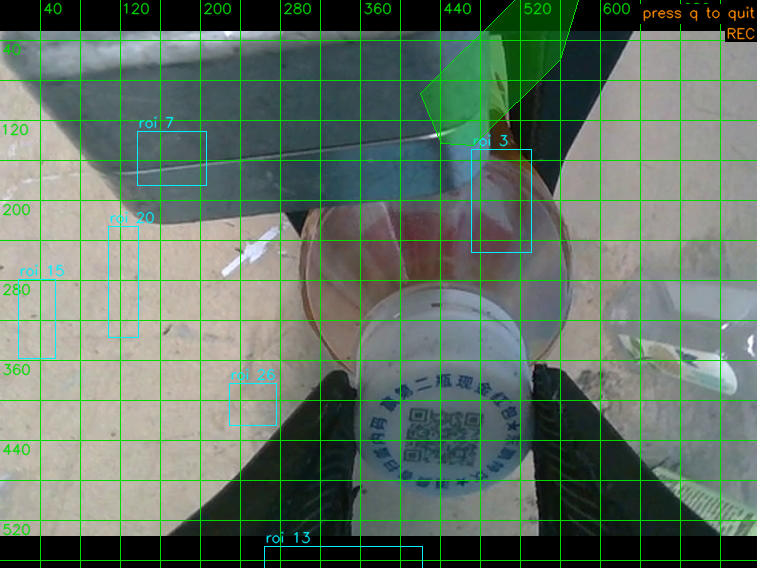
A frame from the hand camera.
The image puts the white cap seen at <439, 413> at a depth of 3.5 inches.
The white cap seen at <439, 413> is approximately 1.1 inches in width.
